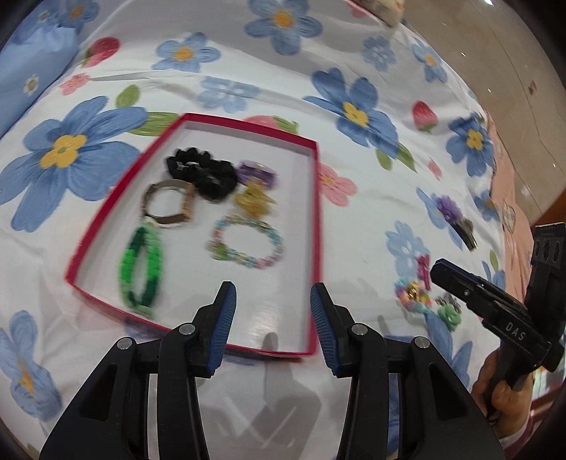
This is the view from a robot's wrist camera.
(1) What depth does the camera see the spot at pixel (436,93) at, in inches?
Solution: ~17.4 in
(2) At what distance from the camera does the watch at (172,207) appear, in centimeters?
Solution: ~21.1 cm
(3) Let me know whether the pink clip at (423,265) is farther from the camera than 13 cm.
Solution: Yes
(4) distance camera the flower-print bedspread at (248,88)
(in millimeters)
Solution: ~350 mm
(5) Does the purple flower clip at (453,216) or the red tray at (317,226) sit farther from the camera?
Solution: The purple flower clip
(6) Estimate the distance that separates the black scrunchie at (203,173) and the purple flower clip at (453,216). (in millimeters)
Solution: ~523 mm
